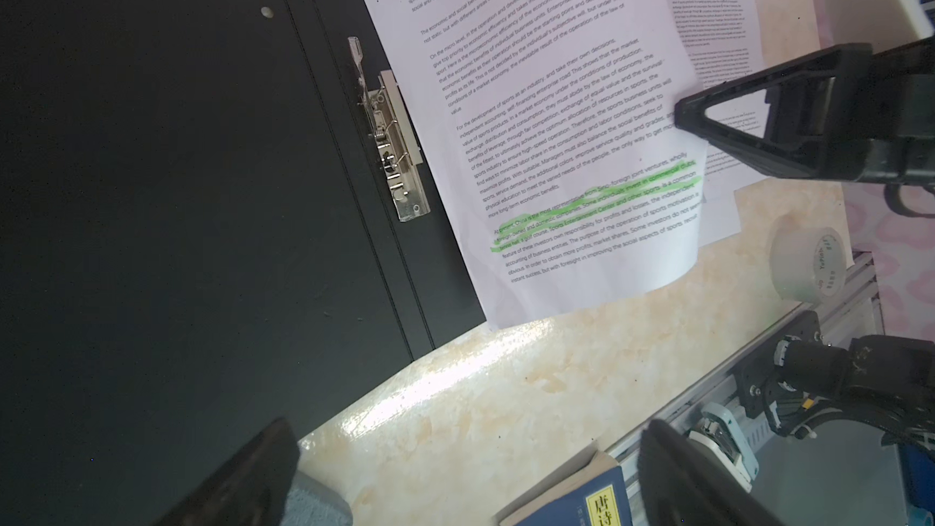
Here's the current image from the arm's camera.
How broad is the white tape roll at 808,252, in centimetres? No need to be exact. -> Looks like 10 centimetres.
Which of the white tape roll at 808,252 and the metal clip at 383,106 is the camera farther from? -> The white tape roll, it's more distant.
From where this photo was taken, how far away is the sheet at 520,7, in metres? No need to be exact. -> Depth: 0.26 metres.
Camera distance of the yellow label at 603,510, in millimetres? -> The depth is 349 millimetres.
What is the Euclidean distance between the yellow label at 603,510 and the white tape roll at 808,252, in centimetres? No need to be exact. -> roughly 42 centimetres
